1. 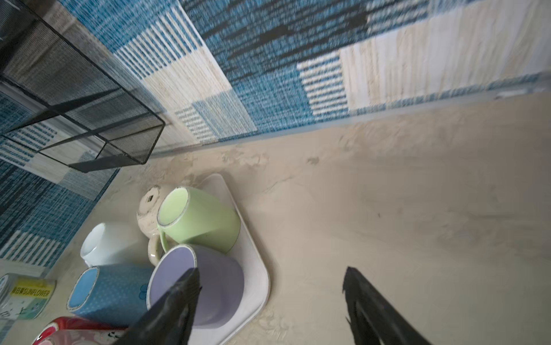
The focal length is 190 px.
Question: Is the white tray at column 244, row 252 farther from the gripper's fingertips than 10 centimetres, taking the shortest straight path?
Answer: Yes

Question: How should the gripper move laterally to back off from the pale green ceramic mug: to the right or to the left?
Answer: Right

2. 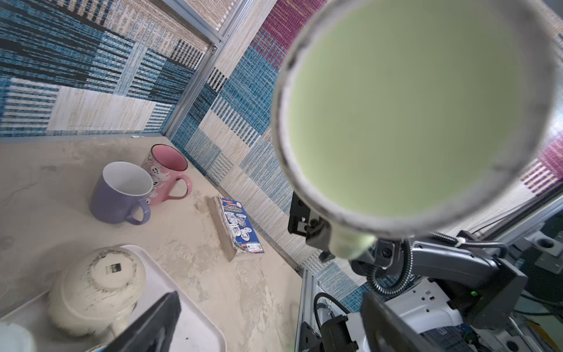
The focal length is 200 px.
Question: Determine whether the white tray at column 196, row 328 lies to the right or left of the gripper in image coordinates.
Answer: Left

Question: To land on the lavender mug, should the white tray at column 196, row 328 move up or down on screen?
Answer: Up

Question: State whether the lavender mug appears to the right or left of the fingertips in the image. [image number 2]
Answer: Left

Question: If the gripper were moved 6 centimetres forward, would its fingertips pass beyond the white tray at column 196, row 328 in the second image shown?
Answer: No

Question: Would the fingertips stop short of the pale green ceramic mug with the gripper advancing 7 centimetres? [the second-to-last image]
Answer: Yes

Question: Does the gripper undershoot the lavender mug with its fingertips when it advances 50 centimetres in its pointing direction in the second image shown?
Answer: No

